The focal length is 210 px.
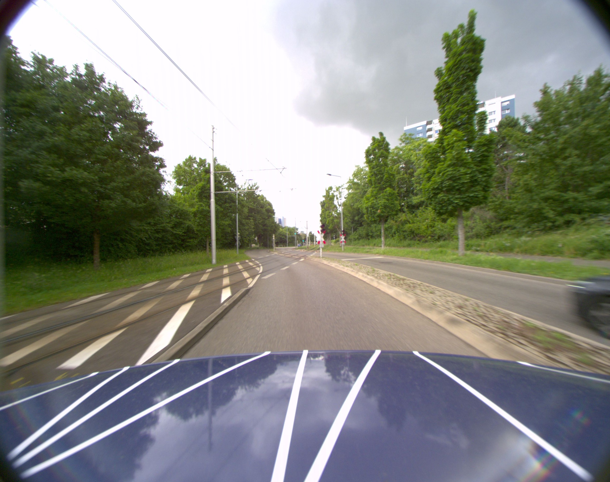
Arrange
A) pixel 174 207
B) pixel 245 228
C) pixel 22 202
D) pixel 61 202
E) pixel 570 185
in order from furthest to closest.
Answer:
pixel 245 228, pixel 174 207, pixel 570 185, pixel 22 202, pixel 61 202

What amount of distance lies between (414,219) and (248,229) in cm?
3204

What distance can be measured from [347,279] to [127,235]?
18.1 meters

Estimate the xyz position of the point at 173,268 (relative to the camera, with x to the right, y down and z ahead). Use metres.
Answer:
(-8.53, 1.59, 13.71)

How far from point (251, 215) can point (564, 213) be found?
49.7 m

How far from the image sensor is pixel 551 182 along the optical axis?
12.9 m

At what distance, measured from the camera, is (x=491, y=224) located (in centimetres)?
1716

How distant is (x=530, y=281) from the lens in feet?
23.1

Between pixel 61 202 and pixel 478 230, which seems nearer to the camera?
pixel 61 202

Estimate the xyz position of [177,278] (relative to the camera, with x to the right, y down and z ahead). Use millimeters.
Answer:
(-6561, 1775, 10878)

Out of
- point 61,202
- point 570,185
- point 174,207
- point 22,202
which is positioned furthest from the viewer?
point 174,207

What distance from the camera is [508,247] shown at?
13.4m

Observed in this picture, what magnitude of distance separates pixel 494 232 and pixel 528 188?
200 inches

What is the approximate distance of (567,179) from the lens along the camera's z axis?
41.6 feet

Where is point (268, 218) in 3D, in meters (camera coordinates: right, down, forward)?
(-12.08, -8.05, 68.99)

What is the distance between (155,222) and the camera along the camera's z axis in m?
20.1

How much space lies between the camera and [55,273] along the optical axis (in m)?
10.1

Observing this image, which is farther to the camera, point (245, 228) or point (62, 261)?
point (245, 228)

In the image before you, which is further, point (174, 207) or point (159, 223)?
point (174, 207)

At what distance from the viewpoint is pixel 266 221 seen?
6474 cm

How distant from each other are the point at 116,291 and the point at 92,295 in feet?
2.43

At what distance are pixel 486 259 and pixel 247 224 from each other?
4026 centimetres

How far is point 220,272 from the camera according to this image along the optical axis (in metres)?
12.7
